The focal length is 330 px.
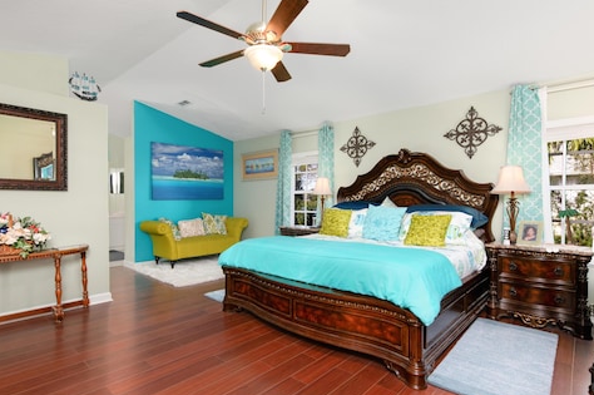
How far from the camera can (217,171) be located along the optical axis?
7.46 metres

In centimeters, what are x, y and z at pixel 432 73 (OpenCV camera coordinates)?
(161, -146, 417)

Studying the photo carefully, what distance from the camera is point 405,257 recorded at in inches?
102

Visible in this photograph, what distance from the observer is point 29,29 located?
3.11 m

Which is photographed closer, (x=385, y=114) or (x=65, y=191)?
(x=65, y=191)

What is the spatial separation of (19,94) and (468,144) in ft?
17.1

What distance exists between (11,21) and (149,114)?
3480 millimetres

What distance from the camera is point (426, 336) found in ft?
7.66

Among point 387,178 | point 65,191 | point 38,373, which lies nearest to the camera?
point 38,373

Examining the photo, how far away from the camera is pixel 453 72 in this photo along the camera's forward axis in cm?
410

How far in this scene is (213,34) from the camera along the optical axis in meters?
3.91

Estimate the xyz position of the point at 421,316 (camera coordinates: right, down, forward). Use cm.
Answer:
(79, 77, 214)

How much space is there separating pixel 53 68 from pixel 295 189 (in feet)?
13.7

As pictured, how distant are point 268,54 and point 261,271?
1842 mm

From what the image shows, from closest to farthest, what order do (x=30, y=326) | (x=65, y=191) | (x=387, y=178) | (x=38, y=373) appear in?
(x=38, y=373) < (x=30, y=326) < (x=65, y=191) < (x=387, y=178)

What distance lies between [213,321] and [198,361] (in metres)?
0.84

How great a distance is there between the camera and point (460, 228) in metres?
3.70

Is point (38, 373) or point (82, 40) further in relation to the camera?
point (82, 40)

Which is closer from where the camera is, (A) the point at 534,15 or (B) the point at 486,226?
(A) the point at 534,15

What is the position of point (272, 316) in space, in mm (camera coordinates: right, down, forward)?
(-236, 1123, 3052)

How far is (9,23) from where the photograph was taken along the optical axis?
2954 millimetres

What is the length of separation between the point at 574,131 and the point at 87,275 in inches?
224

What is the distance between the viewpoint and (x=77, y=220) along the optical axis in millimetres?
3727
